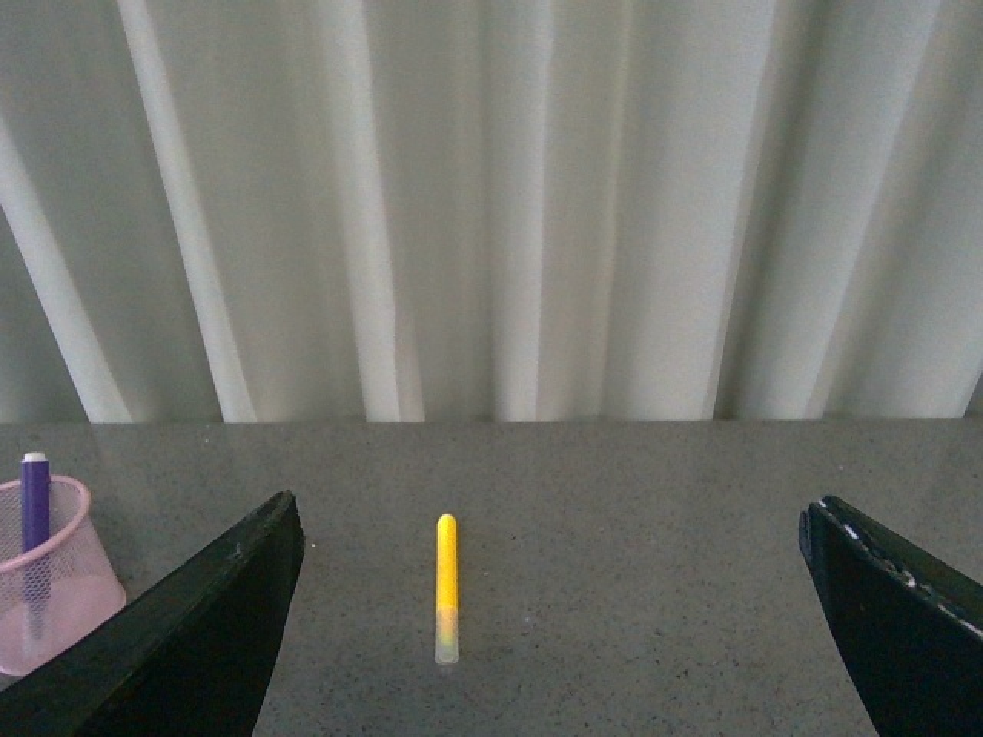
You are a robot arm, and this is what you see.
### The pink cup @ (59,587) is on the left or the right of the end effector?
left

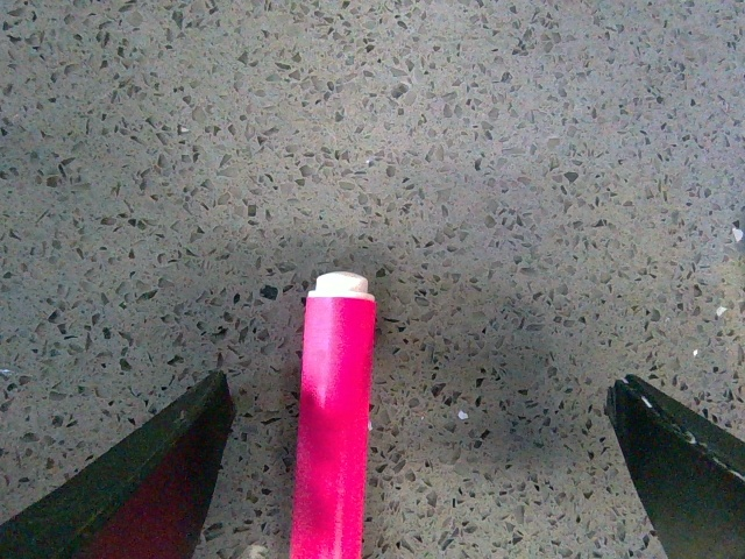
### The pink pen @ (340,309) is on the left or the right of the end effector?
left

